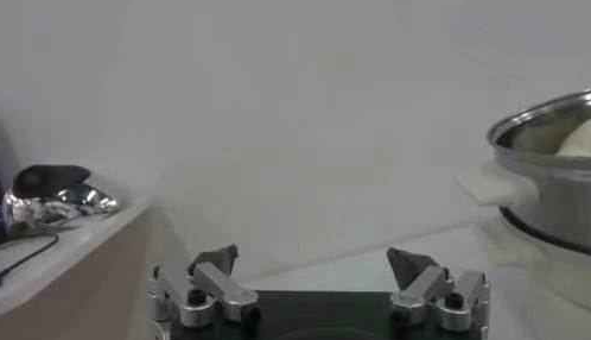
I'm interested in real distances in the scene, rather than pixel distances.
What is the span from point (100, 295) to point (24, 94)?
40.0cm

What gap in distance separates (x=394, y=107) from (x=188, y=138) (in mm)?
361

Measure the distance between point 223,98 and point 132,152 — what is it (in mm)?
195

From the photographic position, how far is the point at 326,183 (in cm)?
69.0

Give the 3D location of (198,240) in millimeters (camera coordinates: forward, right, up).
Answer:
(731, -179, -131)

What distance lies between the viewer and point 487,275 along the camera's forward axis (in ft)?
1.777

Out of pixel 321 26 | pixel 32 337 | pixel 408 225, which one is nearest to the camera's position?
pixel 321 26

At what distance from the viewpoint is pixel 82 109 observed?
27.11 inches

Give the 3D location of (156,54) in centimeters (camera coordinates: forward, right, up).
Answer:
(65.8, -23.7, 19.6)

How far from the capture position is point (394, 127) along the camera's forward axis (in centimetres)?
66.1

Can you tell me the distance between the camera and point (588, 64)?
61.7 cm

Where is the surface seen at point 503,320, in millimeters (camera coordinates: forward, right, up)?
(451, 241, -173)

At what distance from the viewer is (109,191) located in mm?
680

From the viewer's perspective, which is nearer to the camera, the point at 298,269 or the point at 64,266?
the point at 64,266

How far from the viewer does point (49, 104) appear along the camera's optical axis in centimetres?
69.0

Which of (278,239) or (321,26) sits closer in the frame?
(321,26)

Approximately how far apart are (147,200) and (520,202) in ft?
1.974

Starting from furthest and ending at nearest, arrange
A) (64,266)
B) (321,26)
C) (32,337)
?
1. (32,337)
2. (321,26)
3. (64,266)

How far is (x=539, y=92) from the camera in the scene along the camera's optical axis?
24.94 inches

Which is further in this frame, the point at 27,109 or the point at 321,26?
the point at 27,109

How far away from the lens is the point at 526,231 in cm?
33.1

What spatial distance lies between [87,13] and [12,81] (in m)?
0.187

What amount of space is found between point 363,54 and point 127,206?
1.572 ft
